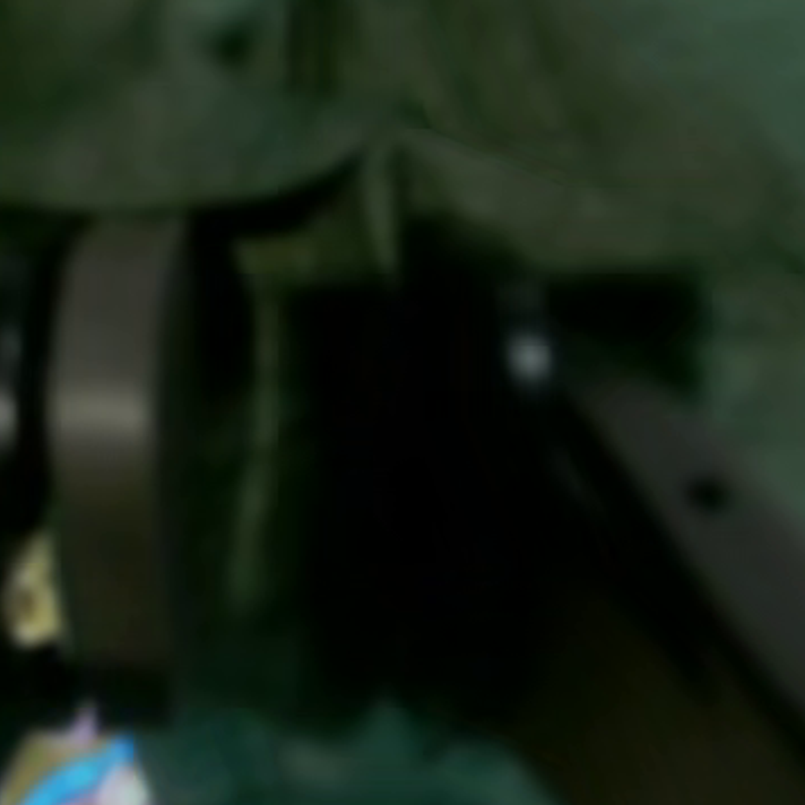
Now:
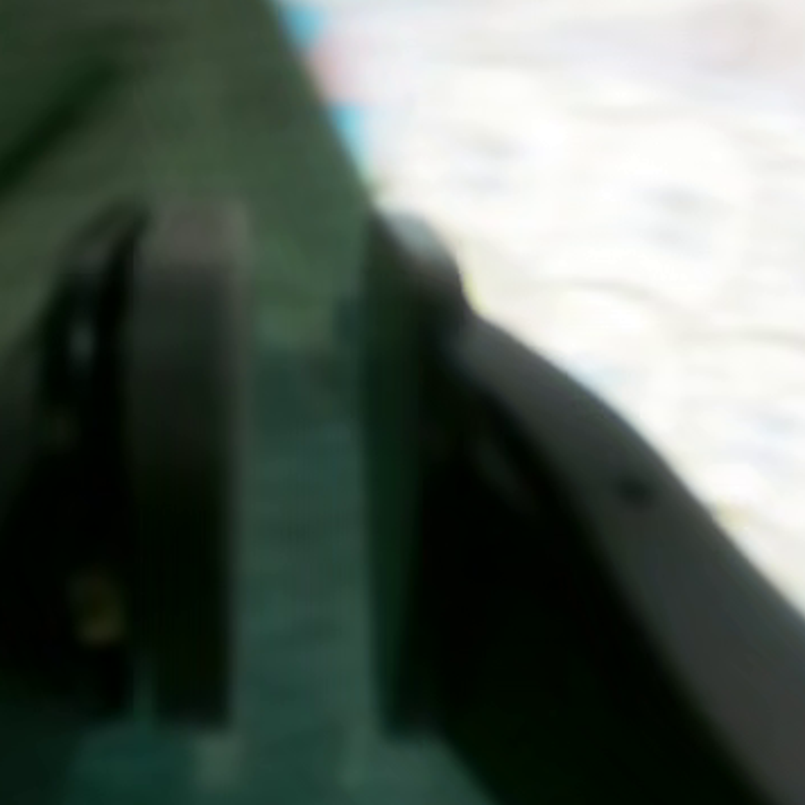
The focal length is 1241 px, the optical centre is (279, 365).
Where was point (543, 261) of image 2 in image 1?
out of view
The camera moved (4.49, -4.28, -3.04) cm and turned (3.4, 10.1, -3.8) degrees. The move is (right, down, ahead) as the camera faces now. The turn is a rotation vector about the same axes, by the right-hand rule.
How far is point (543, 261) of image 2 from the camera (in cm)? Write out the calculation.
In image 1: out of view, so can't triangulate
Estimated depth ~ 18.9 cm
